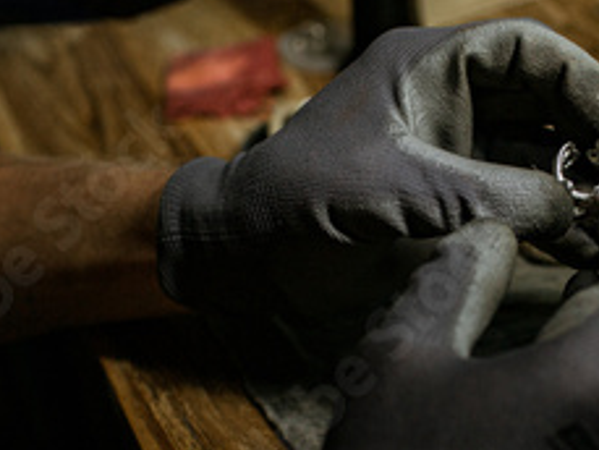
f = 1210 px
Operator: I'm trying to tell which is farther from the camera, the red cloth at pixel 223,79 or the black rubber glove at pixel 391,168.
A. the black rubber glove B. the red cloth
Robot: B.
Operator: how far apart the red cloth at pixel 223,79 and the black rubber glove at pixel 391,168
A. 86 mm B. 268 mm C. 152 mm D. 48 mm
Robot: B.
